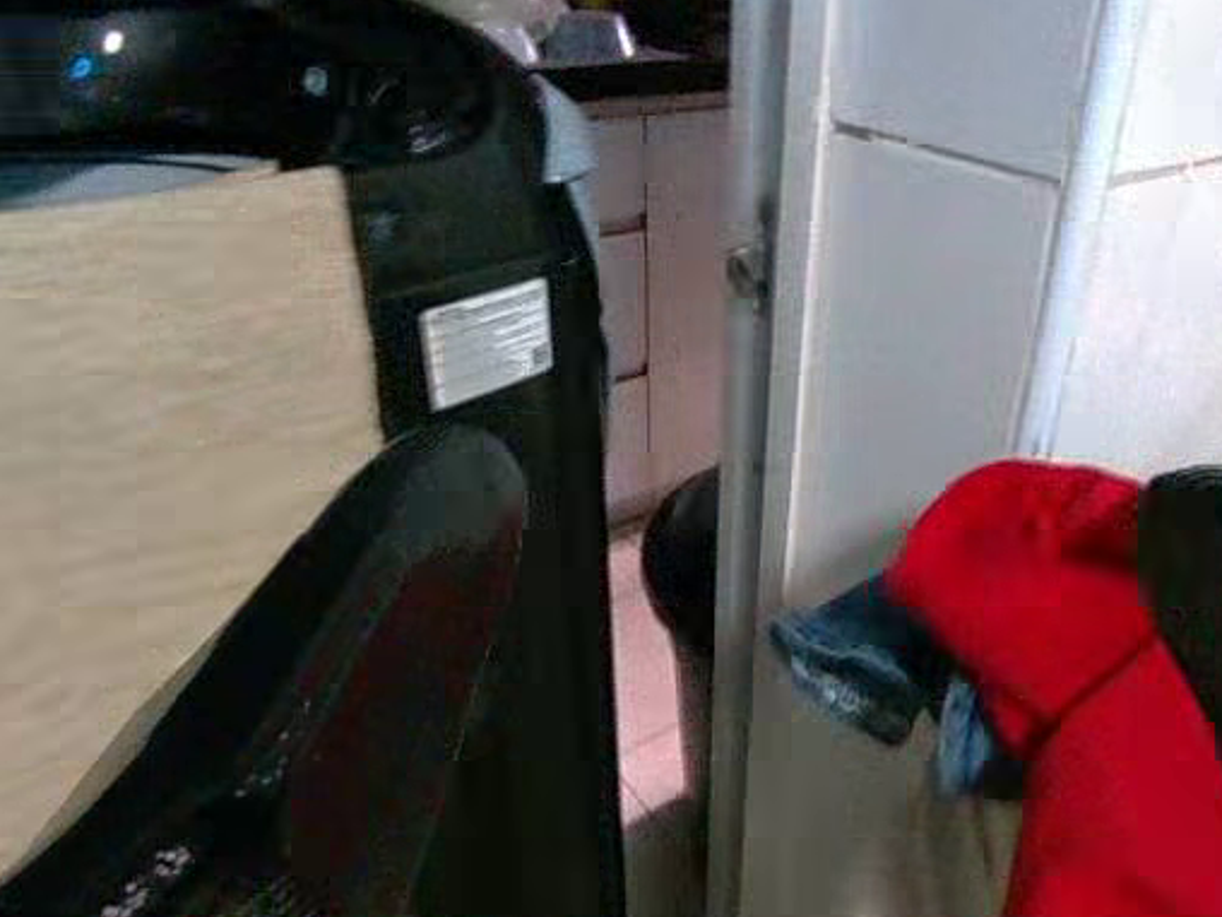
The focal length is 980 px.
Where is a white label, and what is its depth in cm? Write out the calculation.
Position in the image: (484, 338)
Edge pixels: (475, 297), (501, 388)
Size in the image = √((501 - 475)² + (388 - 297)²) = 95 px
Real size ≈ 4.1 cm
Distance = focal length × real size / size in the image = 980 × 4.1 / 95 = 42.3 cm
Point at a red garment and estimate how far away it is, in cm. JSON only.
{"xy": [1069, 677], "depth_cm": 23.8}
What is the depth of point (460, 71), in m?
0.409
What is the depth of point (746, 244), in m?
0.428
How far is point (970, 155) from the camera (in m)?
0.333
